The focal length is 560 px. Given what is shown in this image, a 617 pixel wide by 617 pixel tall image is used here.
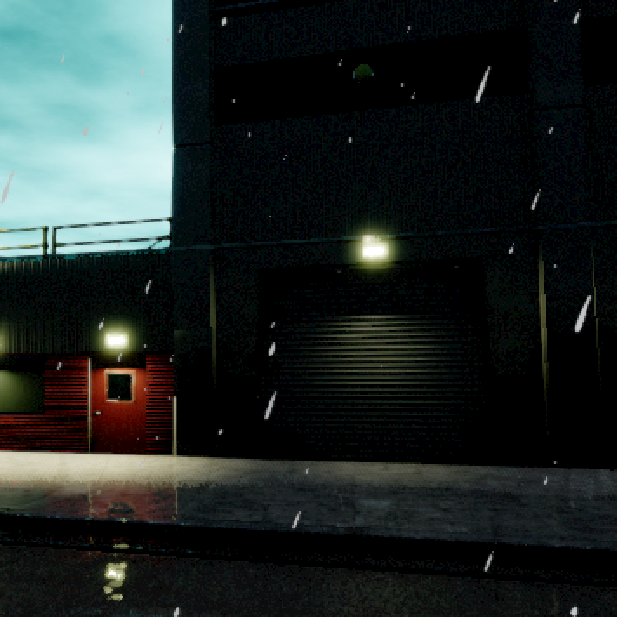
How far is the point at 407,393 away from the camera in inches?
507

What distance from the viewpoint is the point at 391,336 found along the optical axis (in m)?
13.0

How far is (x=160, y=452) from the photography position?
42.0 ft

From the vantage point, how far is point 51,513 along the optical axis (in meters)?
7.48

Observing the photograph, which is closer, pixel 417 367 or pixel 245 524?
pixel 245 524

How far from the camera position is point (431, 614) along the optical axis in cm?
550

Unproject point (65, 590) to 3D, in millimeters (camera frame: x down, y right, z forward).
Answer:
(3057, -2636, 5607)

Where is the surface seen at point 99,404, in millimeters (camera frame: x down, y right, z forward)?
(2400, -5214, 13148)

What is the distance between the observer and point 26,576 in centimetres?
592

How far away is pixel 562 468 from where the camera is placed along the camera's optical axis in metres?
11.9

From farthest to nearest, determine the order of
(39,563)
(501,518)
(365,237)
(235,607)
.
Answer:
(365,237), (501,518), (39,563), (235,607)

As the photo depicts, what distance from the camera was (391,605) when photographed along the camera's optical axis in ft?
18.6

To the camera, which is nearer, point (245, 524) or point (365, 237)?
point (245, 524)

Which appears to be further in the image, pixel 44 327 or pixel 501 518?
pixel 44 327

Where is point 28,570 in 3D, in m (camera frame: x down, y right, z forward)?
(3.12, -3.31, 6.08)

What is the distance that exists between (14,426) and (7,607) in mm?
9184

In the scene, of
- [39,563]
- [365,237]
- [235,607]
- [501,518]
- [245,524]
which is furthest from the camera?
[365,237]

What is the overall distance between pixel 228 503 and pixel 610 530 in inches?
200

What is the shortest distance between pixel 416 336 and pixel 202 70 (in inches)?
319

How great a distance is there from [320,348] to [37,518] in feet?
24.1

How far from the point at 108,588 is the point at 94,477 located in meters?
4.83

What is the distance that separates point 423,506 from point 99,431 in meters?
8.20

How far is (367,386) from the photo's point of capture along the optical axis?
1294 centimetres
